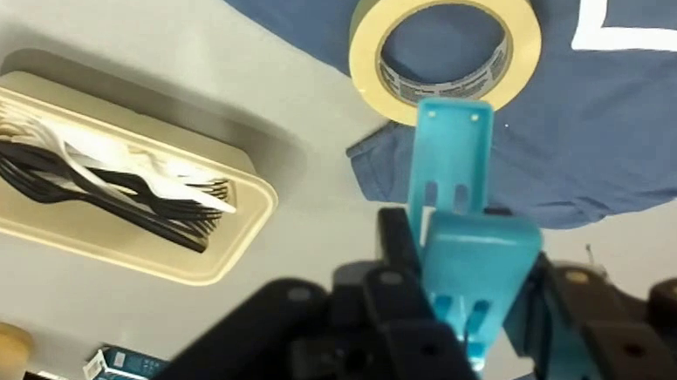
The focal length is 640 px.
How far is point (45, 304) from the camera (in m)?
0.681
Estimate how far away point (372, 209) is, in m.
0.553
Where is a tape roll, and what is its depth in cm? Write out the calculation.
Position in the image: (365, 39)
Endpoints: (349, 52), (536, 19)
Span in the image = sqrt((536 - 349)**2 + (52 - 19)**2) = 190 px
Real span ~ 11.0 cm
Distance = focal length * real span / span in the image = 640 * 11.0 / 190 = 37.1 cm
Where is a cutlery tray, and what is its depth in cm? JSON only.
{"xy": [107, 235], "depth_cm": 52.5}
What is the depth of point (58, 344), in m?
0.753
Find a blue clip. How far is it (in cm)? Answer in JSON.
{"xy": [481, 254], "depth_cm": 13.9}
